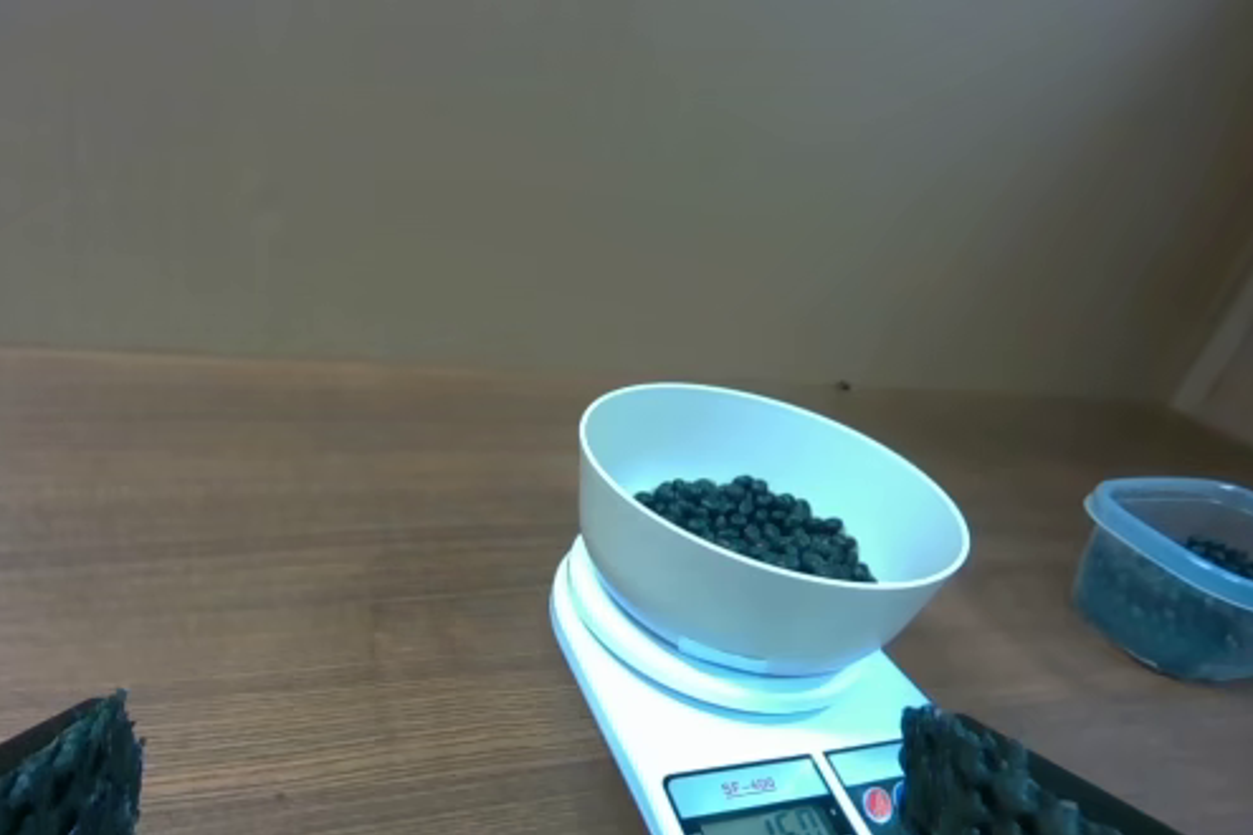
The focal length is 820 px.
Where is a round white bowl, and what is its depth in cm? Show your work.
Pixel: (758, 618)
Edge pixels: (581, 477), (932, 594)
Size in the image = sqrt((932 - 581)^2 + (594 - 477)^2) = 370 px
Real size ≈ 13.5 cm
Distance = focal length * real size / size in the image = 820 * 13.5 / 370 = 29.9 cm
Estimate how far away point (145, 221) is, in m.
0.532
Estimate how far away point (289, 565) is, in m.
0.398
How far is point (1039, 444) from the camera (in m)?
0.741
